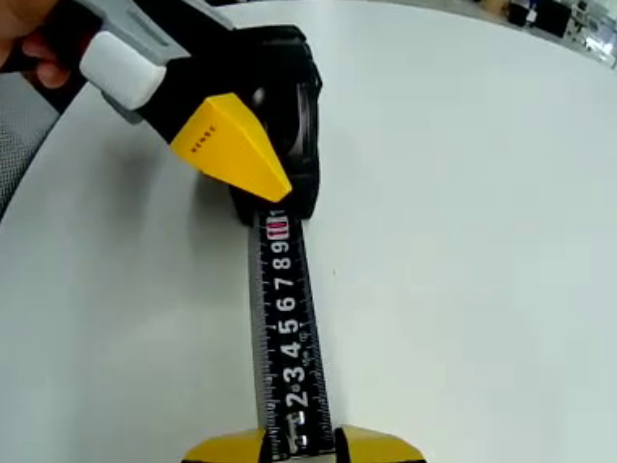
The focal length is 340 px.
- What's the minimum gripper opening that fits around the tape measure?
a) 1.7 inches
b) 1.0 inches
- b
